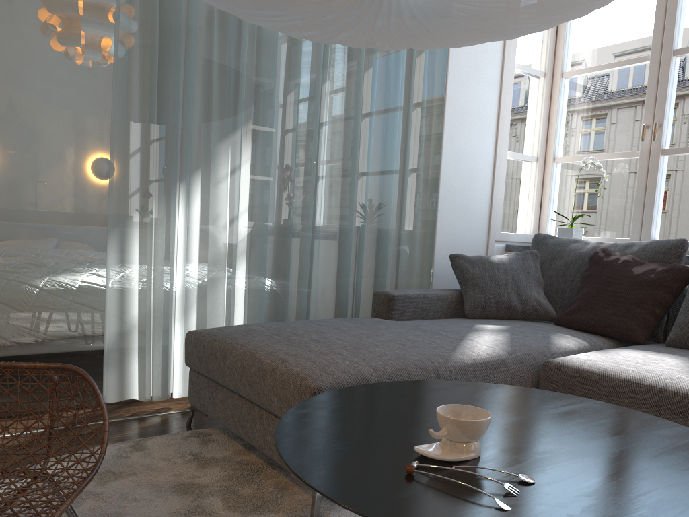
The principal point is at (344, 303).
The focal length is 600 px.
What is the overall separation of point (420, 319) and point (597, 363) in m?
0.99

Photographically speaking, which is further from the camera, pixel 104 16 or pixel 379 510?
pixel 104 16

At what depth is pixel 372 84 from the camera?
3.02 meters

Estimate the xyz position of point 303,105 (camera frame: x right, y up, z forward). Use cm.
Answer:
(-19, 93, 280)

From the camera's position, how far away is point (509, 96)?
11.9ft

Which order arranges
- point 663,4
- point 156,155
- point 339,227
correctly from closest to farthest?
1. point 156,155
2. point 339,227
3. point 663,4

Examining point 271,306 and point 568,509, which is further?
point 271,306

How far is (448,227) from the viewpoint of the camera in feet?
11.4

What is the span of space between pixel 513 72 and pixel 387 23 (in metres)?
2.13

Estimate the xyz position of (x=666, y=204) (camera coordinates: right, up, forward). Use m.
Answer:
(30.58, 9.39, 56.51)

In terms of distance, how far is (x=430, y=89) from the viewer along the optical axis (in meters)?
3.25

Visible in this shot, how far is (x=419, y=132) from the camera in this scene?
3.25m

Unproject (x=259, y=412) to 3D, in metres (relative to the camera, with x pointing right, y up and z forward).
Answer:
(-0.28, -0.36, 1.93)

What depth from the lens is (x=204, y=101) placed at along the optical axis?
2.52 m

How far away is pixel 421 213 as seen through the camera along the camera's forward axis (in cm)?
333

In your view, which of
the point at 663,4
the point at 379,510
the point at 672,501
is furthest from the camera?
the point at 663,4

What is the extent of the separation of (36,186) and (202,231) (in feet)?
2.17

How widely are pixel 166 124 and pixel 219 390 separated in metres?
1.12

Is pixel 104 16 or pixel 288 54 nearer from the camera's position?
pixel 104 16

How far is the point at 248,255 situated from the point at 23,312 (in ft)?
3.11

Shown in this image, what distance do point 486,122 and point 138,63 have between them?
6.75ft

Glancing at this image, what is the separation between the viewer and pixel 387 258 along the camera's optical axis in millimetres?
3230

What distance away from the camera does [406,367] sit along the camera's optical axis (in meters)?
1.88
